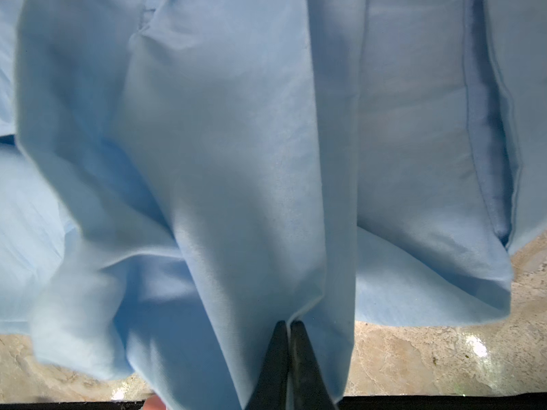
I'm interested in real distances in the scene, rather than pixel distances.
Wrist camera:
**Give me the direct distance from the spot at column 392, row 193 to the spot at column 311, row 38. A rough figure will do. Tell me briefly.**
Looks like 9cm.

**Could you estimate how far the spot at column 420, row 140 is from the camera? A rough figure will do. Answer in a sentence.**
The camera is 12cm from the spot at column 420, row 140.

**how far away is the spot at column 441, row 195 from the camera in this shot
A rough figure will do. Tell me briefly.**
Roughly 12cm.

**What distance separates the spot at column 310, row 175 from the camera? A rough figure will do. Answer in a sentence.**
It's 11cm away.

